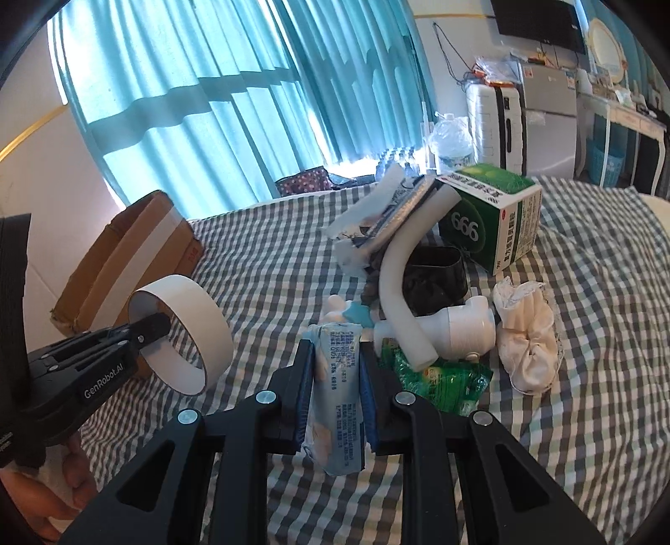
**Locate a white crumpled cloth with one point. Answer "N/A" if you can't see it.**
(x=527, y=336)

**Where in the image can you see a green packet? Answer "N/A" if you can't see it.**
(x=447, y=377)

**What depth would a depth sensor at the camera report for the point at (x=475, y=160)? Reply in plain English.**
50.8 inches from the camera.

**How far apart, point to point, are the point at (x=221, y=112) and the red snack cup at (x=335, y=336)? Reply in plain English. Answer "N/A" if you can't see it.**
N/A

**Locate a blue tissue pack and estimate the distance from the camera (inches). Answer "N/A" if you can't see it.**
(x=335, y=398), 3.7 inches

